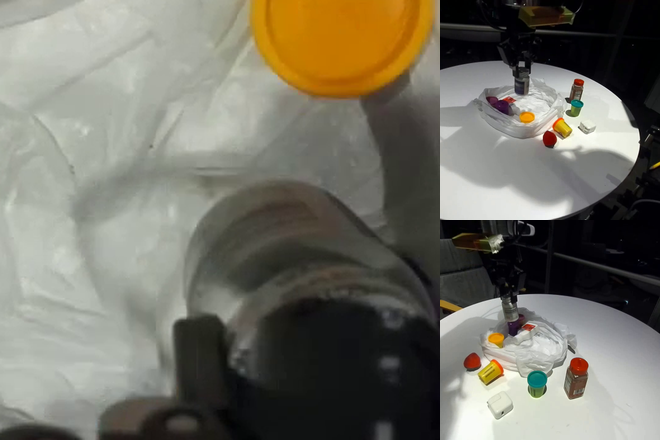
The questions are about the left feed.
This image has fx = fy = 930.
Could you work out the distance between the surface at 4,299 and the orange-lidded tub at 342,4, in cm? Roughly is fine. Approximately 17 cm.
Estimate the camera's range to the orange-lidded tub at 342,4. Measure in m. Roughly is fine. Approximately 0.27 m.
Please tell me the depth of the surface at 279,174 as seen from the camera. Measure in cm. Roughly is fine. Approximately 34 cm.
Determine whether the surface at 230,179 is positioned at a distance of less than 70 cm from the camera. Yes.
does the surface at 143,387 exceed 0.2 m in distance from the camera Yes.
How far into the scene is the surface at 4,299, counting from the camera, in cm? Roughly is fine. Approximately 35 cm.
